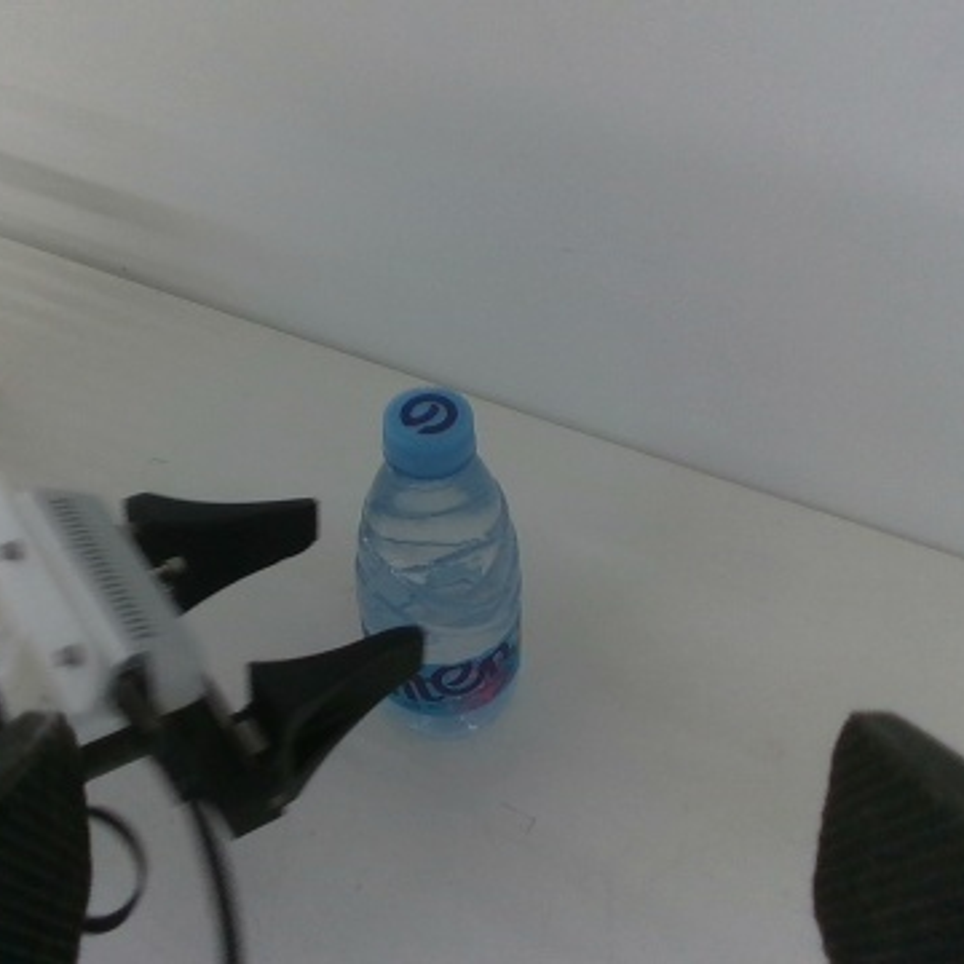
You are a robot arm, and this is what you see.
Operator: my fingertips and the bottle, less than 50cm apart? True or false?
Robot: true
